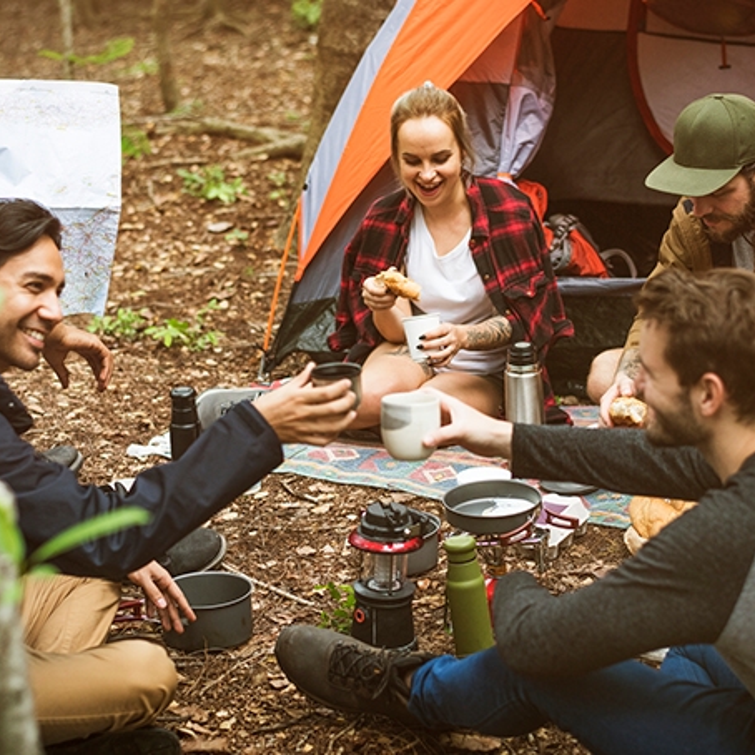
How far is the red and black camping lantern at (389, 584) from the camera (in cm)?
299.0
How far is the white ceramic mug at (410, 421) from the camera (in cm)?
265.0
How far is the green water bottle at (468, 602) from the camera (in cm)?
285.4
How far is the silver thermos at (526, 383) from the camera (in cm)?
377.7
